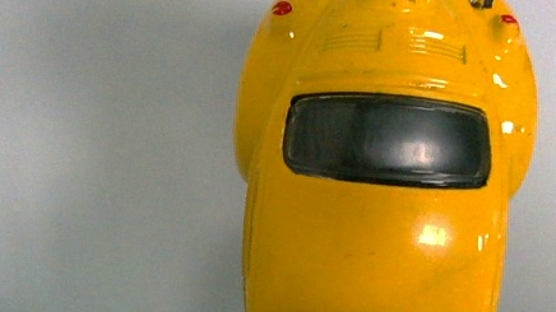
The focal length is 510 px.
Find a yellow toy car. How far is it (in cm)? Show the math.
Location: (374, 284)
Edges: (243, 215), (507, 233)
Apparent span = √((507 − 243)² + (233 − 215)²) = 265 px
Real span ≈ 3.8 cm
Distance = focal length × real span ÷ apparent span = 510 × 3.8 ÷ 265 = 7.3 cm
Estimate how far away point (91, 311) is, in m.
0.170
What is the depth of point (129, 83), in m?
0.149
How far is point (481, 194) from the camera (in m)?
0.069
